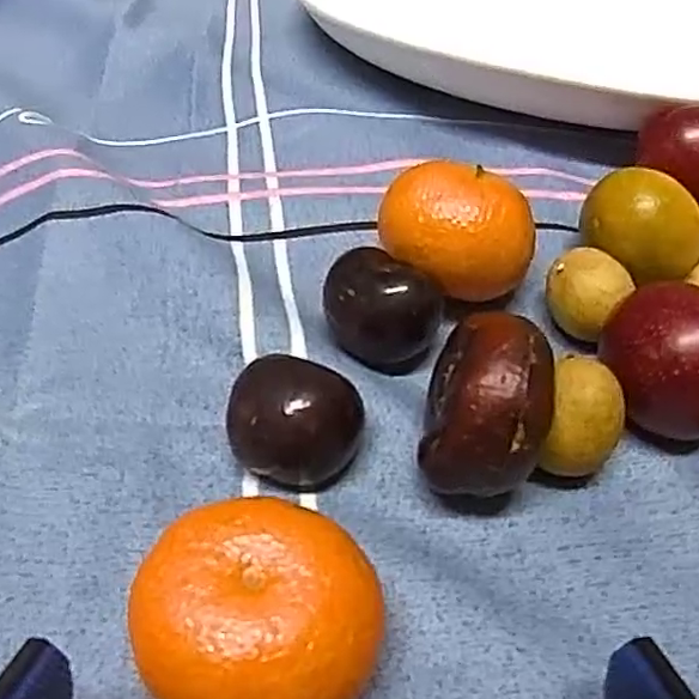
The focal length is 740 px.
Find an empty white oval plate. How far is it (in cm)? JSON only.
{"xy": [547, 25], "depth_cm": 33.1}
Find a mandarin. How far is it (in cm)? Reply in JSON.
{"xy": [256, 620], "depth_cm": 11.4}
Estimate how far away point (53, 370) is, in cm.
19.0
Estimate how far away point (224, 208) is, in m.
0.234
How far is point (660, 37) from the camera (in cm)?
33.0
